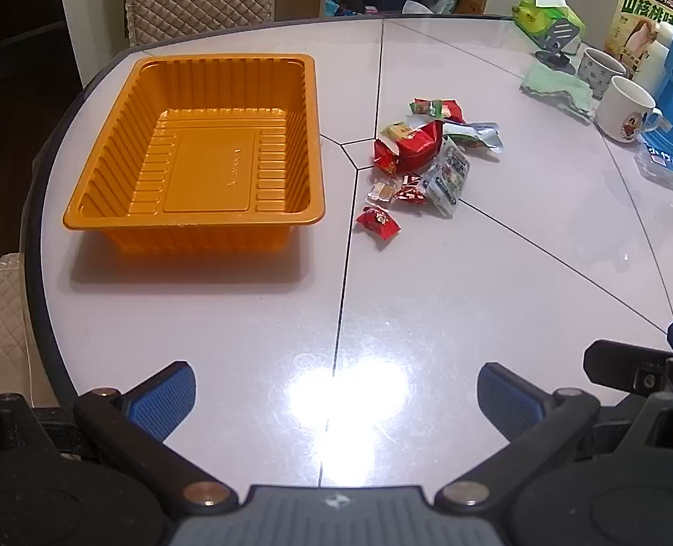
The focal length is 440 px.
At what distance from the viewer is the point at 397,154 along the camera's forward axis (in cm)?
49.4

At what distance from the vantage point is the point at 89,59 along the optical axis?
1258mm

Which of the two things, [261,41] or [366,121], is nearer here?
[366,121]

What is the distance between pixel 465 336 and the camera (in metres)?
0.368

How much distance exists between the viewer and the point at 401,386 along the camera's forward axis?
33.8 centimetres

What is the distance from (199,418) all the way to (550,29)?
86.3 centimetres

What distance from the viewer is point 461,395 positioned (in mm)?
337

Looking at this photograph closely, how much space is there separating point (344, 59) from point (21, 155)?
1.573 meters

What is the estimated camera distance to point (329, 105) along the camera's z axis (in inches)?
21.31

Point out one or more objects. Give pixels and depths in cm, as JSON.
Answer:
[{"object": "snacks", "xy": [422, 158], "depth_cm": 45.7}, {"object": "orange tray", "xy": [196, 161], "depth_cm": 45.2}]

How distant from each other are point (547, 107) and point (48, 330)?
2.377 feet

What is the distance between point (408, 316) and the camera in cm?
37.5

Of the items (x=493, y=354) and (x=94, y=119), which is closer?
(x=493, y=354)

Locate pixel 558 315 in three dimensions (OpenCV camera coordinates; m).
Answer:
(0.214, 0.042, 0.390)

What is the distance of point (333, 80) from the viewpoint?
0.578 m

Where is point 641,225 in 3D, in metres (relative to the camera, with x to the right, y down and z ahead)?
(0.403, -0.059, 0.481)

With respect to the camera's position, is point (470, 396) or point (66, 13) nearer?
point (470, 396)

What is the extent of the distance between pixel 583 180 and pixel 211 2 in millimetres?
1110
